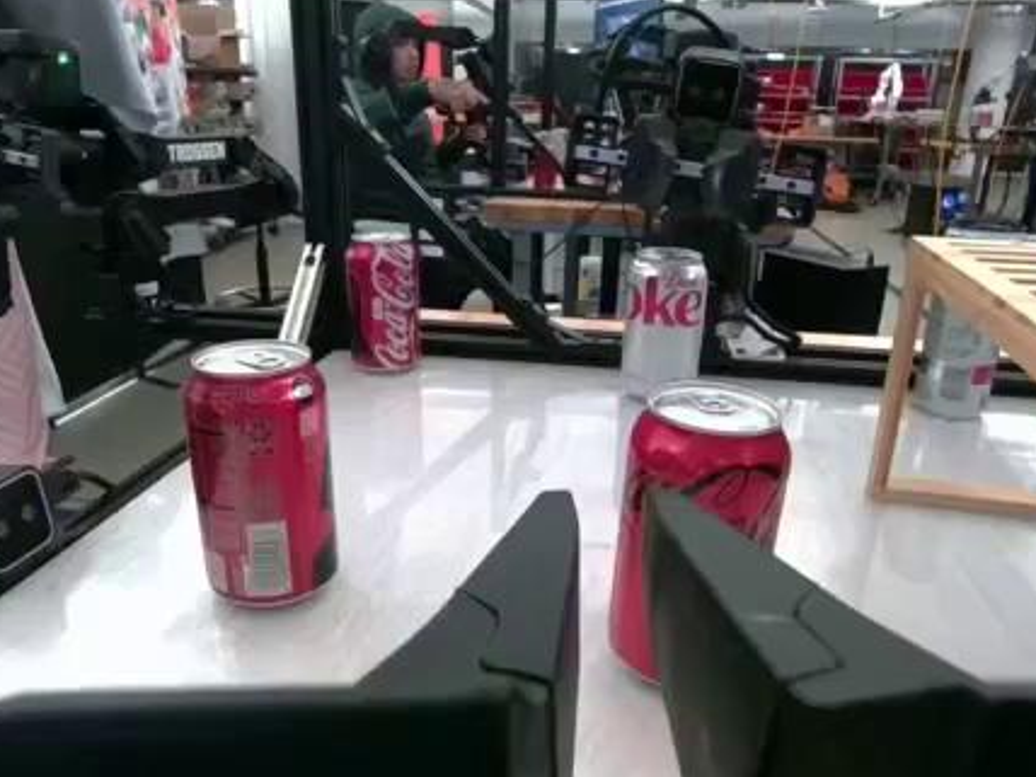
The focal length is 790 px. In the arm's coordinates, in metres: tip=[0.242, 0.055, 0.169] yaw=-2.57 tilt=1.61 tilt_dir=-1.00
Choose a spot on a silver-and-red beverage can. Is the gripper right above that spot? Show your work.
Silver-and-red beverage can: at (252, 393)
Where the gripper would land: below the image
Gap right in the image ≈ -0.129 m
Gap up in the image ≈ 0.236 m
Image right, in the arm's axes = (cos(yaw), sin(yaw)) = (cos(-2.57), sin(-2.57)) = (-0.841, -0.541)
Image up, in the arm's axes = (-sin(yaw), cos(yaw)) = (0.541, -0.841)
Move = gap right · image right + gap up · image up = -0.129 · (-0.841, -0.541) + 0.236 · (0.541, -0.841) = (0.236, -0.129) m
New position = tip + move = (0.242, 0.055) + (0.236, -0.129) = (0.478, -0.074) m
Distance to move = √(0.236² + (-0.129)²) = 0.269 m
Lined up (within 0.02 m)? 0.269 ≥ 0.02, so no
